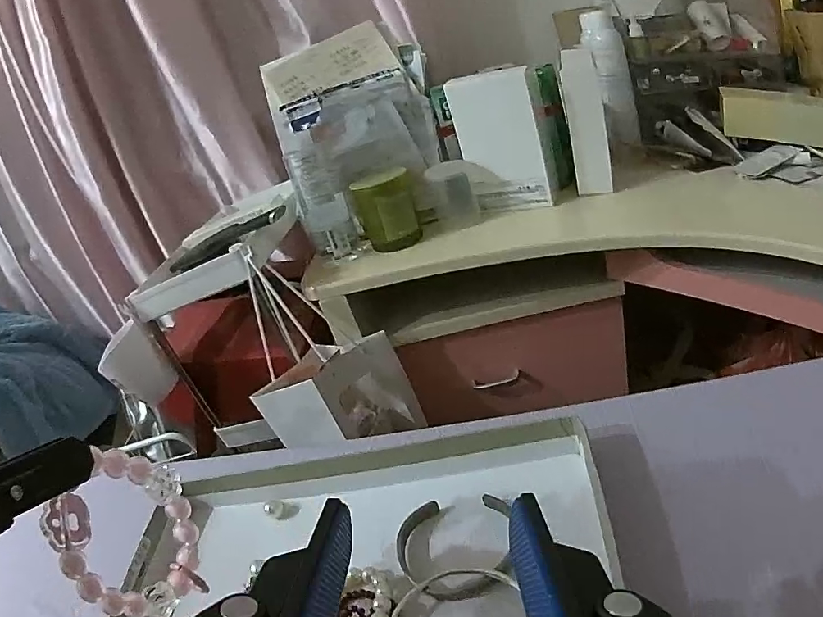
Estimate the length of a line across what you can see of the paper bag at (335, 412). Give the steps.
Actual size ≈ 19.0 cm
Edge pixels: (281, 441), (406, 377)
Apparent size = √((406 - 281)² + (441 - 377)²) = 140 px
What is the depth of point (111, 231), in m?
0.866
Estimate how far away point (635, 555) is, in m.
0.227
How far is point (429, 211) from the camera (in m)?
0.637
